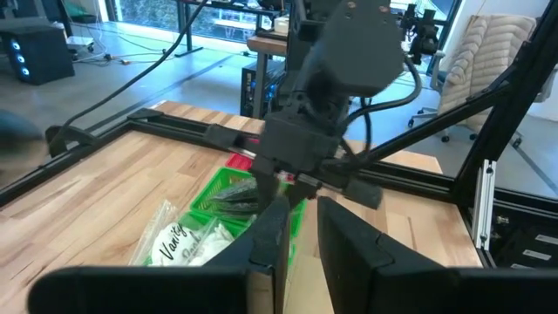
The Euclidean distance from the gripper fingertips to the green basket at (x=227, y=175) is 37.6 centimetres.
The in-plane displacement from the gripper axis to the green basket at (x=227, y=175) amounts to 10.0 centimetres to the left and 13.1 centimetres down.
